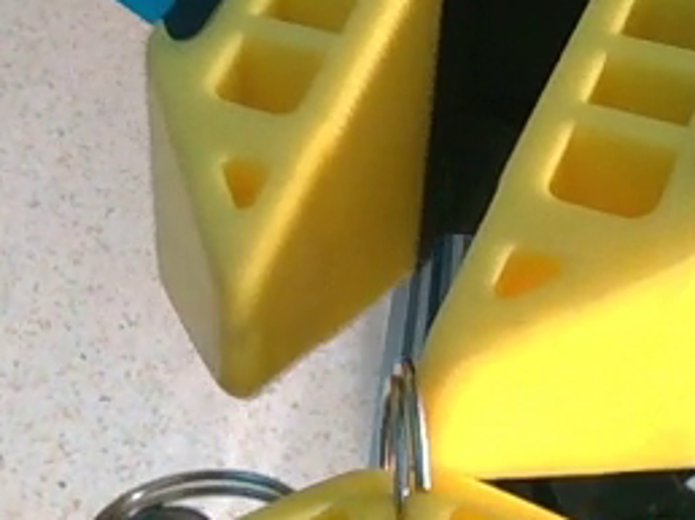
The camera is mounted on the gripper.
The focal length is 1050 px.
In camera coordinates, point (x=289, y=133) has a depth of 0.106m.
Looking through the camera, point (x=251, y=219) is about 0.101m away.
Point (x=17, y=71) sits 0.594m from the camera.
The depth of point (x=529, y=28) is 0.153m.
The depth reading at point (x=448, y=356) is 0.092m.
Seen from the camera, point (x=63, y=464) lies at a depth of 0.471m.
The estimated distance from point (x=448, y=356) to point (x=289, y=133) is 0.030m.
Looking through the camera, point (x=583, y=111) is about 0.105m away.
